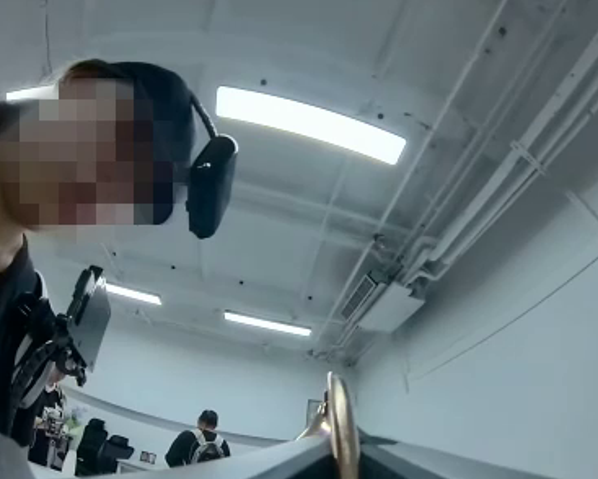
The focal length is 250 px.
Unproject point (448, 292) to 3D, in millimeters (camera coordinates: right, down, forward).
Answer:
(1608, 514, 2265)

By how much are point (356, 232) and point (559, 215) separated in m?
2.002

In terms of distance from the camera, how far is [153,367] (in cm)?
344.7

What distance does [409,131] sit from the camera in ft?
6.810

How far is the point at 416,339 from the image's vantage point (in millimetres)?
2549

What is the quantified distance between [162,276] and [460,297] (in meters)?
3.937

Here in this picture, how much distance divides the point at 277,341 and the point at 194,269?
183.0cm

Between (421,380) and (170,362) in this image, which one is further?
(170,362)

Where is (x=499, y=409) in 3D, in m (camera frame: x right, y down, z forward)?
(1.451, 1.184, 1.103)

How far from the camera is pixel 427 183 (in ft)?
7.670

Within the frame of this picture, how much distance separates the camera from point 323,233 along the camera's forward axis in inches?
104.07

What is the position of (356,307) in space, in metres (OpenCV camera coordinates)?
(0.653, 0.772, 2.684)

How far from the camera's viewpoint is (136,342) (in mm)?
3652

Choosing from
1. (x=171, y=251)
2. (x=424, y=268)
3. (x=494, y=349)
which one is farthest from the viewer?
(x=171, y=251)

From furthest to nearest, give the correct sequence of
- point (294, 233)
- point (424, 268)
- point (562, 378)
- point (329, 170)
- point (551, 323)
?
1. point (294, 233)
2. point (329, 170)
3. point (424, 268)
4. point (551, 323)
5. point (562, 378)

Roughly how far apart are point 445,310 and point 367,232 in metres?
1.258

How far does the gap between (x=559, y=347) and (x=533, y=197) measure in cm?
123.9

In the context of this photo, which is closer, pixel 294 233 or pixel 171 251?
pixel 294 233

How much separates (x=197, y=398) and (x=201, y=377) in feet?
1.151

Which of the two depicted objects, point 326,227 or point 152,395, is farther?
point 152,395

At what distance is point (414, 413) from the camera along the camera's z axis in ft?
6.674

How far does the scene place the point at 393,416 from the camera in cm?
238.5

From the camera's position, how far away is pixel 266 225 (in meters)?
2.878
